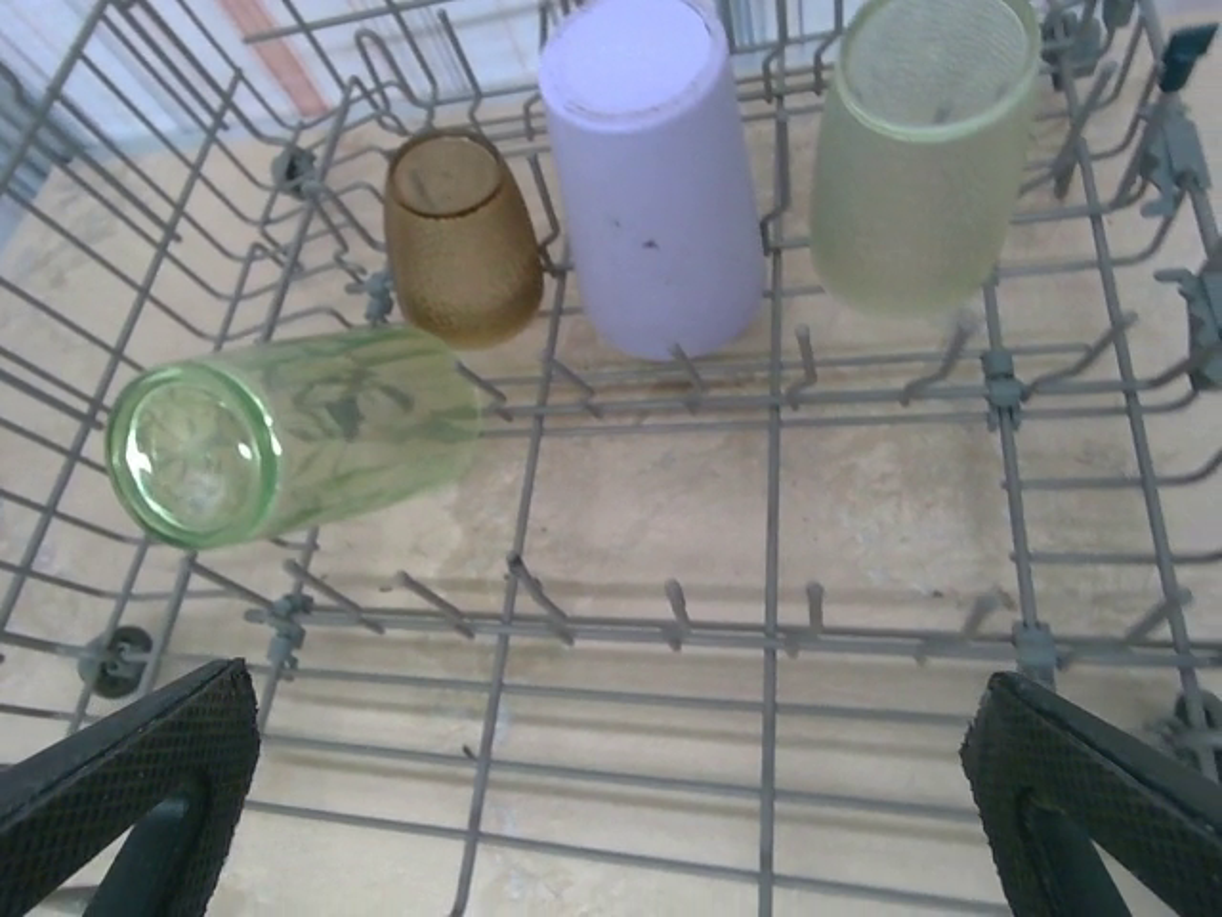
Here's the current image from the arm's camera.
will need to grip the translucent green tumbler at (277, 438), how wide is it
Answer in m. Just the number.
0.065
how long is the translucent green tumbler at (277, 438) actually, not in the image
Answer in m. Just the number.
0.153
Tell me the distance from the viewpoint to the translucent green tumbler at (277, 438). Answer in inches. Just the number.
9.3
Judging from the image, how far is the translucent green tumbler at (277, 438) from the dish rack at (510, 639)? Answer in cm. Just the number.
15.4
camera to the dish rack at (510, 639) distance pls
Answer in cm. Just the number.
34.5
